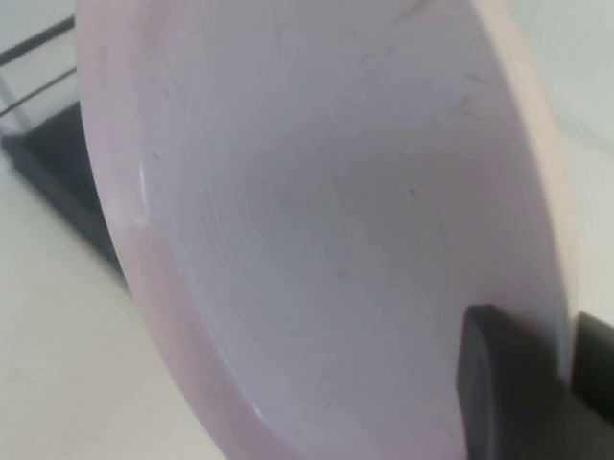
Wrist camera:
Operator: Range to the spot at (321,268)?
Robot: 19.7 centimetres
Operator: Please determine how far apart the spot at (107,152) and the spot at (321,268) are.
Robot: 12.2 centimetres
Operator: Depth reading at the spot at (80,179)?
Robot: 56.9 centimetres
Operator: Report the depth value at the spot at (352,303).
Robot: 19.0 centimetres
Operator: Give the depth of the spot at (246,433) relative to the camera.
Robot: 24.6 centimetres
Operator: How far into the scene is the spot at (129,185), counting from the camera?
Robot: 26.4 centimetres
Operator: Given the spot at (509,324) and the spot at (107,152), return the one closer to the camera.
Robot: The spot at (509,324)
